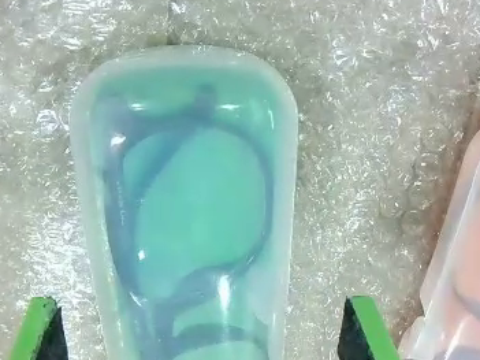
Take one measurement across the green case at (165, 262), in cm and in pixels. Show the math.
Actual span ≈ 6.2 cm
Opposite edges: (90, 262), (289, 262)
Apparent span = 289 - 90 = 199 px
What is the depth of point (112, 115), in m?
0.125
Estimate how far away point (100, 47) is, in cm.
13.7
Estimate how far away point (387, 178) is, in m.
0.149
